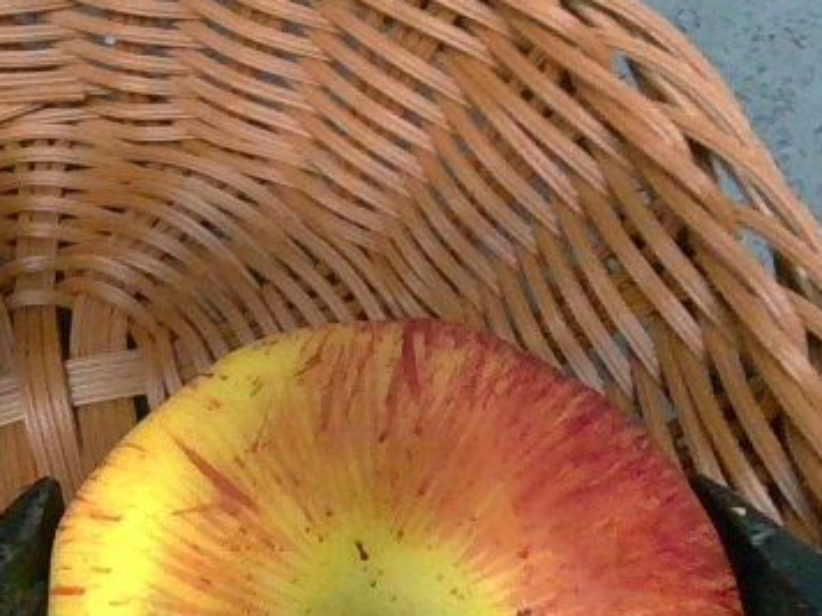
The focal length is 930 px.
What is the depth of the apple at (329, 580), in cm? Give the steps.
Real span ≈ 5.9 cm
Edges: (51, 580), (735, 580)
Apparent span = 735 - 51 = 684 px
Distance from the camera = focal length · real span / apparent span = 930 · 5.9 / 684 = 8.0 cm
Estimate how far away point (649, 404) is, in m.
0.134
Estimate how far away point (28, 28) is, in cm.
16.7
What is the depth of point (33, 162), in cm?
17.6
